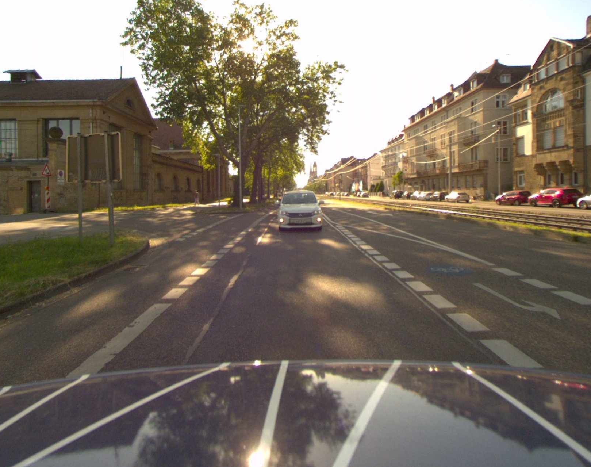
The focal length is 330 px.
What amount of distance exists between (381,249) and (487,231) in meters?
5.12

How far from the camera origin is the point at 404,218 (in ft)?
55.2

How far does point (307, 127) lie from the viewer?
39.9 meters

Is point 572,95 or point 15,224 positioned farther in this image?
point 572,95

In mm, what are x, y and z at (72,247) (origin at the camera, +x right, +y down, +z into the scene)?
(-5635, 329, 8310)

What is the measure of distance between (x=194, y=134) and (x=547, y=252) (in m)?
37.9

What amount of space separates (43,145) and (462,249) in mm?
28098

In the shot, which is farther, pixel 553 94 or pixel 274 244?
pixel 553 94

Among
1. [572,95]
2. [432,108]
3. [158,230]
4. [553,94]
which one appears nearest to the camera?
[158,230]

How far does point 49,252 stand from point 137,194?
23659 mm

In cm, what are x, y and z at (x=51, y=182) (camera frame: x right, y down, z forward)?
(-1473, -313, 1934)

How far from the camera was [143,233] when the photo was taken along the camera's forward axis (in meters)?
12.3

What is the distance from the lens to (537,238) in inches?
383

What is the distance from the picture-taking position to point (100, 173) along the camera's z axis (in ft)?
26.3

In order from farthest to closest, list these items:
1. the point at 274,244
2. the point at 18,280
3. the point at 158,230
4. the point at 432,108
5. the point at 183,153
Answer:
the point at 432,108
the point at 183,153
the point at 158,230
the point at 274,244
the point at 18,280

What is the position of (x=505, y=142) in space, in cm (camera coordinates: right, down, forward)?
(2861, -1258, 4525)

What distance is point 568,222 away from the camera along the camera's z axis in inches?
678

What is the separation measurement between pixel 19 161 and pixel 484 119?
52.0 metres

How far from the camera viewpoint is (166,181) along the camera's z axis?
36586mm

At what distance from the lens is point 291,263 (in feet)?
25.0

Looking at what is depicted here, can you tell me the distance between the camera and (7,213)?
19796mm

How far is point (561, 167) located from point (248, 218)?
3124cm

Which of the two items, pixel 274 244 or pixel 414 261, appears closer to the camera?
pixel 414 261
